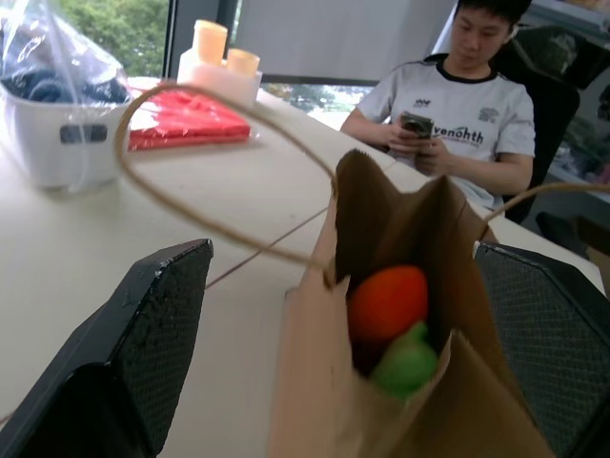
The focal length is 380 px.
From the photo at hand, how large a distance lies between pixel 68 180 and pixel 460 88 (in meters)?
1.08

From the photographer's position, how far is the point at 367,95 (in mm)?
1221

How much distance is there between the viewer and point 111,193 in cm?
38.3

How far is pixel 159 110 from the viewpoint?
0.51m

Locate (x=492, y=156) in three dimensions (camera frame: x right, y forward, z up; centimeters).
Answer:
(54.8, 110.7, 21.8)

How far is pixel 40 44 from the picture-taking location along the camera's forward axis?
0.34m

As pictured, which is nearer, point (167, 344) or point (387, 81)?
point (167, 344)

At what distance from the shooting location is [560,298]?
0.225ft

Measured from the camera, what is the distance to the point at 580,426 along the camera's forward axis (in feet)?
0.21

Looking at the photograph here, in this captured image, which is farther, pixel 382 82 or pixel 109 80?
pixel 382 82

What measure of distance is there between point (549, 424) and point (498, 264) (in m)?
0.04

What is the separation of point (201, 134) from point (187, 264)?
0.48 meters

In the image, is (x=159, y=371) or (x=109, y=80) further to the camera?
(x=109, y=80)

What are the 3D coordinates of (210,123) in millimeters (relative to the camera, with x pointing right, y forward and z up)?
(-138, 540, 153)

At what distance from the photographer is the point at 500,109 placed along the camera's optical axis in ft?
3.54

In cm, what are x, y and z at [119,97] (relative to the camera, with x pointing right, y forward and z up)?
(-18.2, 36.5, 12.9)

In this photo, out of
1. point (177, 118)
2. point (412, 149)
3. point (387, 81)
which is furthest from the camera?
point (387, 81)

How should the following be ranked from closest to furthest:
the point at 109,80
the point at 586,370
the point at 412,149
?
the point at 586,370
the point at 109,80
the point at 412,149

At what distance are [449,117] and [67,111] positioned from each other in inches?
40.16

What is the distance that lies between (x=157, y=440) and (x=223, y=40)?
0.71m

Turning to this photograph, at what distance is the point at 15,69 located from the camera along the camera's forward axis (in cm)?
32.9

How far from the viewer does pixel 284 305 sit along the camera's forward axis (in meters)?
0.32

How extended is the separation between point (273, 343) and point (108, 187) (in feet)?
0.80
